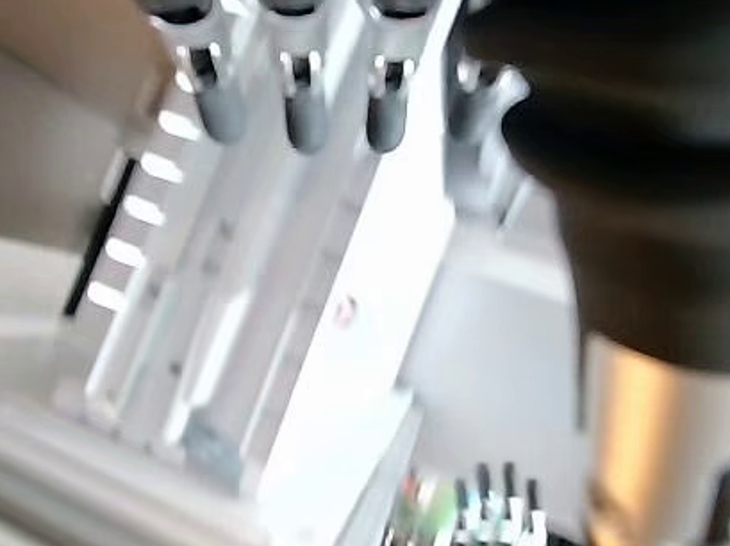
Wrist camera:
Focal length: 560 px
Prompt: distance camera the spot at pixel x=609, y=172
Response: Its depth is about 0.065 m.

Prompt: At what distance from the camera does the spot at pixel x=309, y=125 appear?
Response: About 0.196 m from the camera.

Prompt: What's the depth to the spot at pixel x=100, y=448?
Response: Somewhere near 0.320 m.

Prompt: The spot at pixel x=293, y=34 — depth?
Response: Depth: 0.158 m.

Prompt: From the spot at pixel x=309, y=125, how far is the spot at pixel x=82, y=530?
Response: I'd say 0.216 m.

Prompt: How much is the distance from the spot at pixel x=100, y=448 to the spot at pixel x=266, y=122?
Response: Around 0.218 m, point to point.

Prompt: The spot at pixel x=82, y=530 or the spot at pixel x=81, y=404: which one is farther away from the camera?
Response: The spot at pixel x=81, y=404, it's more distant.

Prompt: What distance is the spot at pixel x=266, y=122 from the camera at?
Response: It's 0.351 m away.

